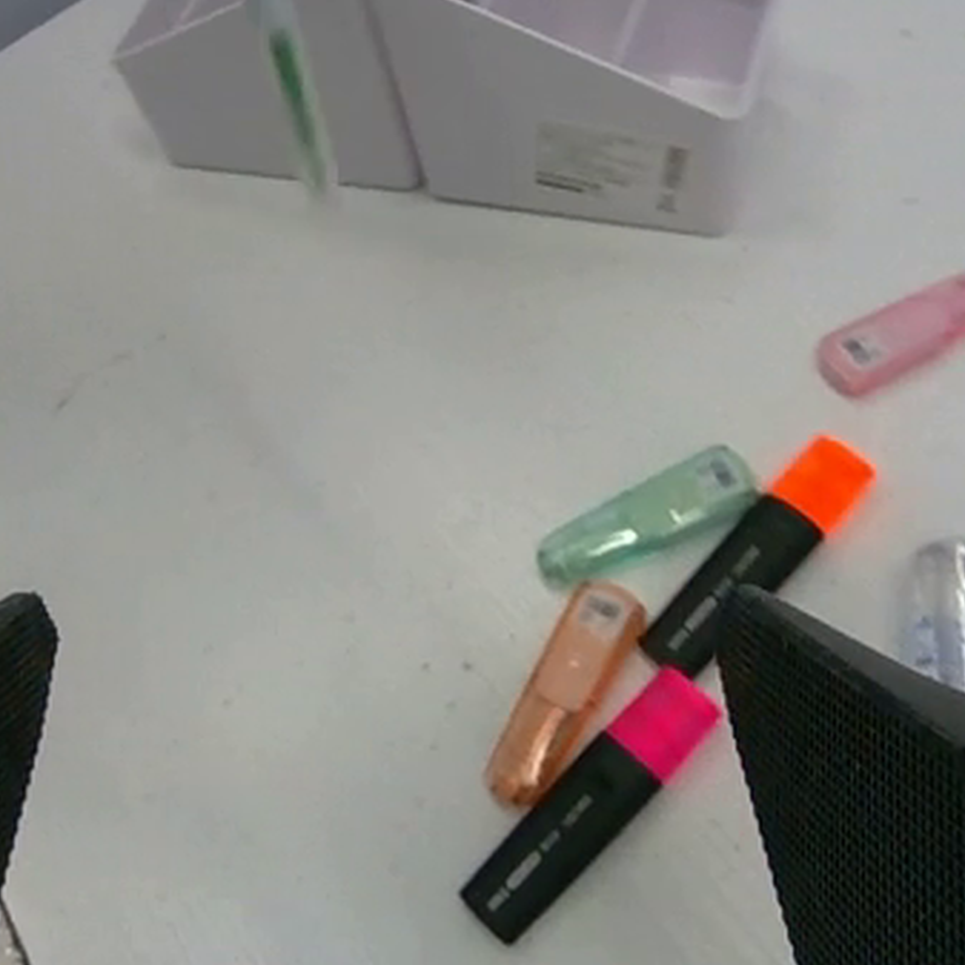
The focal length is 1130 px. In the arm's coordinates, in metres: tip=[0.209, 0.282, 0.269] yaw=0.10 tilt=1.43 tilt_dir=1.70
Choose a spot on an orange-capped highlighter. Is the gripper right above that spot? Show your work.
Orange-capped highlighter: at (605, 619)
Spot straight below the gripper: (572, 917)
Offset right in the picture ≈ 0.021 m
Offset up in the picture ≈ 0.096 m
Picture right, in the arm's axes = (cos(yaw), sin(yaw)) = (cos(0.10), sin(0.10)) = (0.995, 0.100)
Picture up, in the arm's axes = (-sin(yaw), cos(yaw)) = (-0.100, 0.995)
Move = offset right · picture right + offset up · picture up = 0.021 · (0.995, 0.100) + 0.096 · (-0.100, 0.995) = (0.011, 0.098) m
New position = tip + move = (0.209, 0.282) + (0.011, 0.098) = (0.220, 0.380) m
Length of the move = √(0.011² + 0.098²) = 0.099 m
Lined up (within 0.02 m)? 0.099 ≥ 0.02, so no
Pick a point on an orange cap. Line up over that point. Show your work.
Orange cap: at (820, 485)
Spot straight below the gripper: (572, 917)
Offset right in the picture ≈ 0.101 m
Offset up in the picture ≈ 0.140 m
Picture right, in the arm's axes = (cos(yaw), sin(yaw)) = (cos(0.10), sin(0.10)) = (0.995, 0.100)
Picture up, in the arm's axes = (-sin(yaw), cos(yaw)) = (-0.100, 0.995)
Move = offset right · picture right + offset up · picture up = 0.101 · (0.995, 0.100) + 0.140 · (-0.100, 0.995) = (0.086, 0.149) m
New position = tip + move = (0.209, 0.282) + (0.086, 0.149) = (0.295, 0.431) m
Length of the move = √(0.086² + 0.149²) = 0.172 m
Lined up to begin with (within 0.02 m)? 0.172 ≥ 0.02, so no
